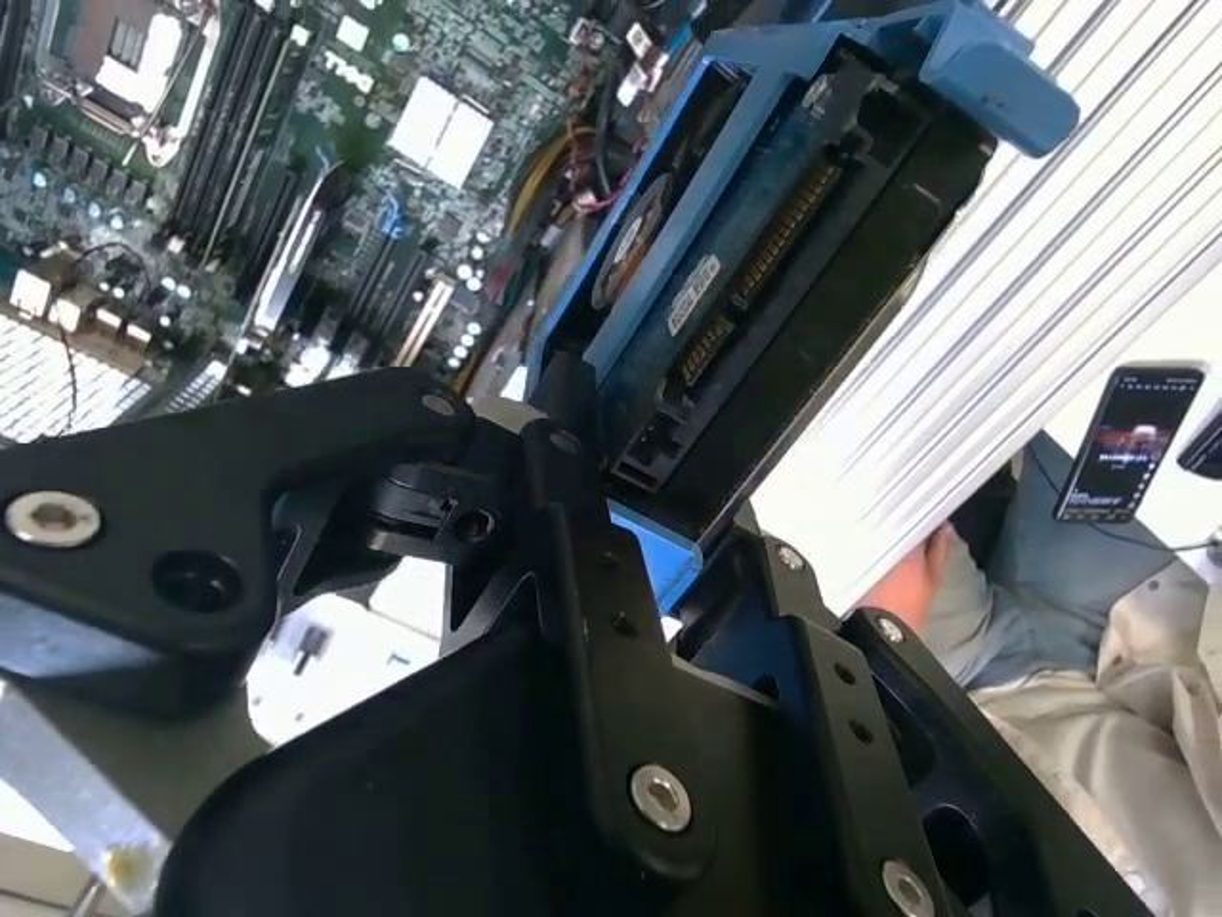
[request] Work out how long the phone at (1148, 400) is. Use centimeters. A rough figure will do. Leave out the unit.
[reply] 16
